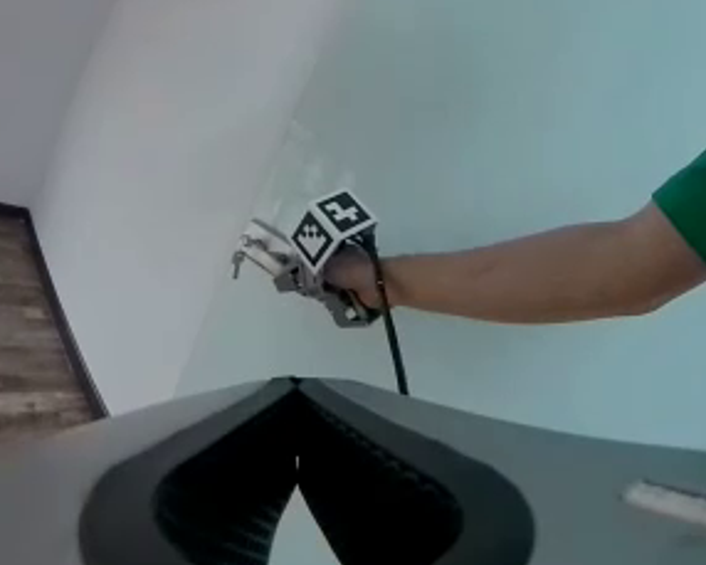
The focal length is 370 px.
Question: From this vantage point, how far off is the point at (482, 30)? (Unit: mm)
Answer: 488 mm.

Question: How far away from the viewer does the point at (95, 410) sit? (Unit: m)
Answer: Estimated at 1.239 m.

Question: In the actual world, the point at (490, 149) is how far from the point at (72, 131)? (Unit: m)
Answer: Best guess: 2.346 m.

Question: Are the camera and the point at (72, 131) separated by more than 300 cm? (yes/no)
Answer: No.

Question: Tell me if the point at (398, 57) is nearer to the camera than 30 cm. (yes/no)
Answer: No.

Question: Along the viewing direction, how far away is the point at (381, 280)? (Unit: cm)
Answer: It's roughly 41.8 cm from the lens.

